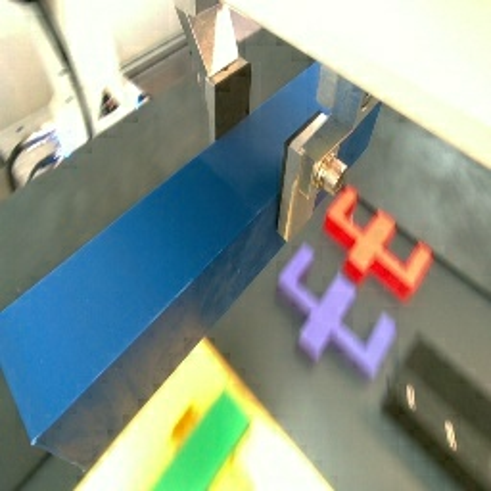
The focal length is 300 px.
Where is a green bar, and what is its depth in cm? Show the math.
Location: (208, 449)
Opposite edges: (188, 440), (223, 463)
Size in pixels = sqrt((223 - 188)^2 + (463 - 440)^2) = 42 px
Actual size: about 3.7 cm
Distance = focal length * actual size / size in pixels = 300 * 3.7 / 42 = 26.4 cm
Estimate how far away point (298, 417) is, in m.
0.379
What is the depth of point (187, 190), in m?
0.141
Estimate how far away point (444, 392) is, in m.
0.381
